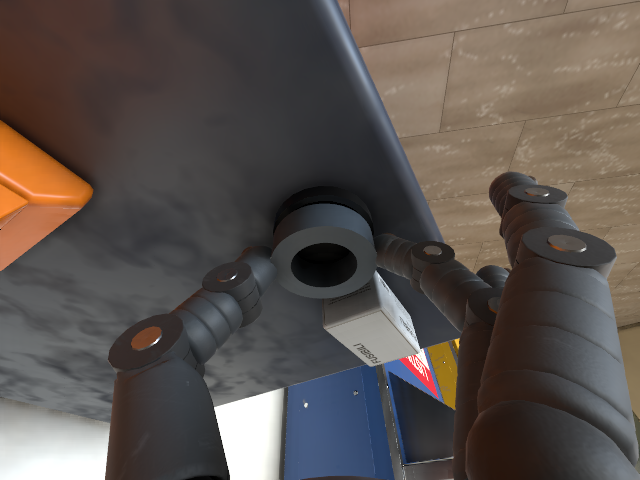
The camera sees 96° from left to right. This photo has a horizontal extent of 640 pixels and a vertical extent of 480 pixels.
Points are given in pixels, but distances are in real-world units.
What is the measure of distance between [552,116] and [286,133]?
128.8 centimetres

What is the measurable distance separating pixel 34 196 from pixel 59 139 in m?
0.024

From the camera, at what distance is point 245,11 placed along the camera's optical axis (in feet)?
0.279

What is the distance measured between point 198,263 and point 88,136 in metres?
0.075

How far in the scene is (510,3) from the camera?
79.4 cm

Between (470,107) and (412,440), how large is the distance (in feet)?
3.276

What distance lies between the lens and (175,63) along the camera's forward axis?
9.4cm

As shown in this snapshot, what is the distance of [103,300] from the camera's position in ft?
0.587

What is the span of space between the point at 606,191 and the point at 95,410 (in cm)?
178.8

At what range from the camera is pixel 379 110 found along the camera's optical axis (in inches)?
4.27

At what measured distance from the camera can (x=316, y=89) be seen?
10.0 centimetres

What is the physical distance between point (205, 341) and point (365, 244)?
7.0 cm

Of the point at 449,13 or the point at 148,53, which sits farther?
the point at 449,13

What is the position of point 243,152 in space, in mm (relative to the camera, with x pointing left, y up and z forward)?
(31, 35, 115)

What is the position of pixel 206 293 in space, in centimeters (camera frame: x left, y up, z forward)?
(4.1, -1.9, 10.4)

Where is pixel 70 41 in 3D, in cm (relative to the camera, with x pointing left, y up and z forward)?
(7.7, 6.1, 8.9)

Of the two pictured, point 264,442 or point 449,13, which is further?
point 449,13

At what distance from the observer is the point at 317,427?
1.878 feet

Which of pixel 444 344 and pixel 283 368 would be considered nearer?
pixel 283 368

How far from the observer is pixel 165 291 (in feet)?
0.573

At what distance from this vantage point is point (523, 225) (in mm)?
82

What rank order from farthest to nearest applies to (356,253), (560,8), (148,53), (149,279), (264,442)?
1. (560,8)
2. (264,442)
3. (149,279)
4. (356,253)
5. (148,53)

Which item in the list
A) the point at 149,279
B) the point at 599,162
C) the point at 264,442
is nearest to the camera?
the point at 149,279
